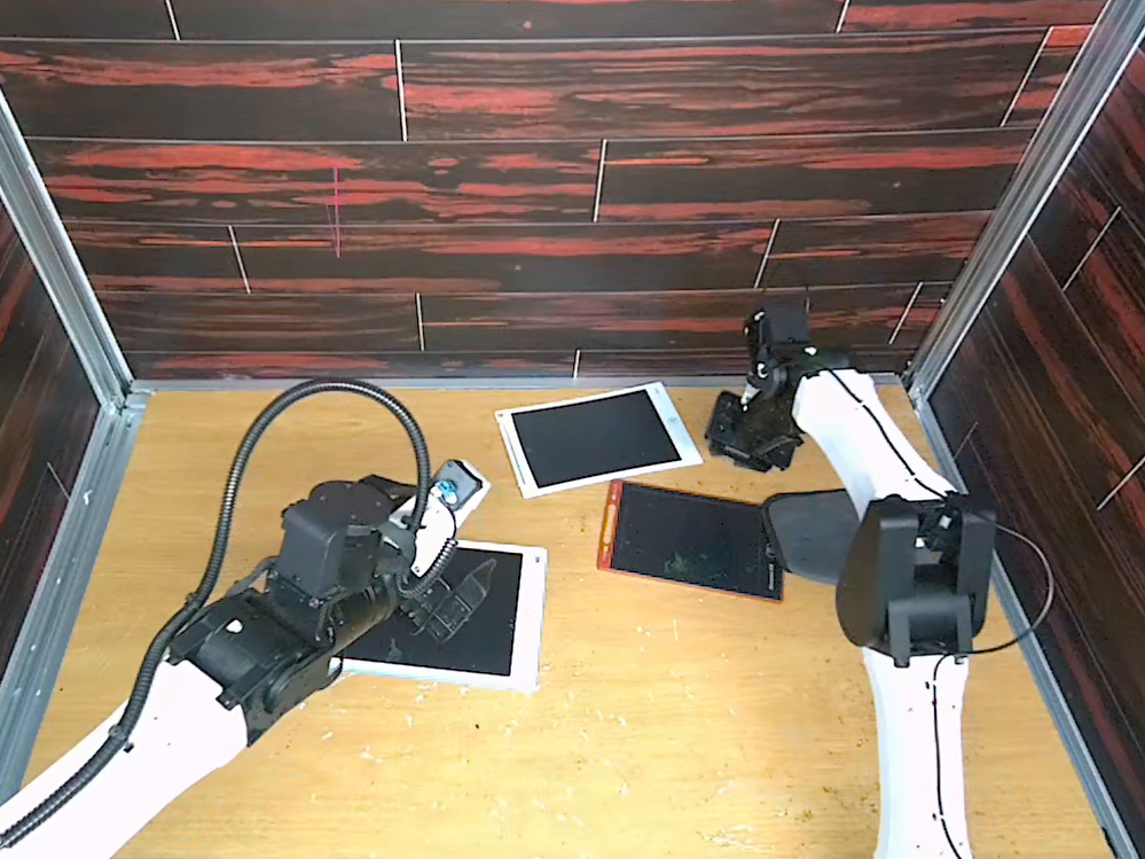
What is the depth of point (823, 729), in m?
0.907
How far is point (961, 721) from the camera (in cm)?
66.1
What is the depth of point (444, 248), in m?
1.057
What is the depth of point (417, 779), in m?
0.874
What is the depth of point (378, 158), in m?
0.964
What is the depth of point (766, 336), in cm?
89.1
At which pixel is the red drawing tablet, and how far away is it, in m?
(656, 535), 1.073 m
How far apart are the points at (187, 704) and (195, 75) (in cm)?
69.6
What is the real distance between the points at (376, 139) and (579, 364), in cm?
44.7
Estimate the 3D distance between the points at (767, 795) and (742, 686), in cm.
11.8
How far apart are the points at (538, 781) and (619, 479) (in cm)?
41.4
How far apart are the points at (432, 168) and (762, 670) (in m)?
0.688
